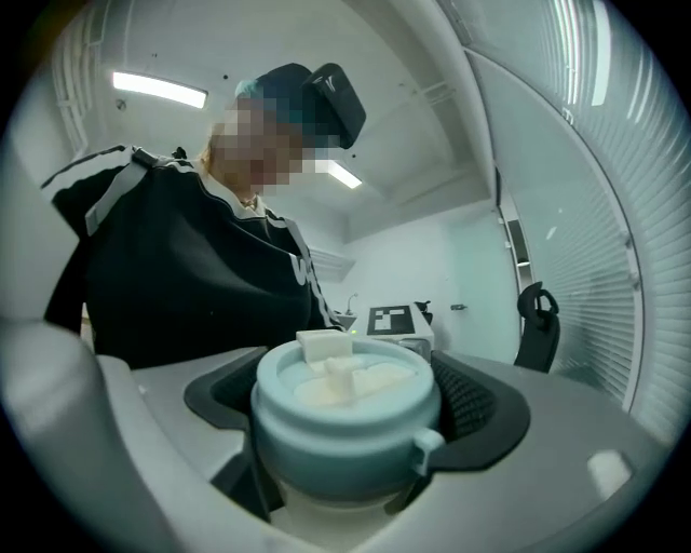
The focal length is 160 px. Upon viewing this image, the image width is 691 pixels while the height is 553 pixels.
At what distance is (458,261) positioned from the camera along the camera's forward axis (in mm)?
2058

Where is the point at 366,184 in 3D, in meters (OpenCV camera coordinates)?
(0.316, -1.616, 2.659)

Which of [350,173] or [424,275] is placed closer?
[350,173]

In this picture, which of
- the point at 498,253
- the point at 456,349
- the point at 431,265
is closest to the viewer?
the point at 498,253

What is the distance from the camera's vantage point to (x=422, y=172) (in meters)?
2.564

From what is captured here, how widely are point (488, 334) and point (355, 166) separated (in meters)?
3.252

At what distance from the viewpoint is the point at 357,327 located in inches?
7.51

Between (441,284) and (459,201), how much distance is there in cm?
132.5

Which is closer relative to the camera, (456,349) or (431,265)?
(456,349)

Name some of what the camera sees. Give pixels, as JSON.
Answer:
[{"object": "pale blue lid", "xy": [346, 446]}]

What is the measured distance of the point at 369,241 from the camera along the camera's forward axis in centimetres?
335.8

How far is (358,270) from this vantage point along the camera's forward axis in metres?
3.477

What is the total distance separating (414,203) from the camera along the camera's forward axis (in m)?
2.698

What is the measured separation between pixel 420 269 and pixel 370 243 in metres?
1.226

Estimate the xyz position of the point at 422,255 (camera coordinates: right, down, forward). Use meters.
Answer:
(1.191, -0.321, 2.482)

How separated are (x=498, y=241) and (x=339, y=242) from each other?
3.059 meters

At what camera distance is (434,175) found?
243.8 cm

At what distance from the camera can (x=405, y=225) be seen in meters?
2.779
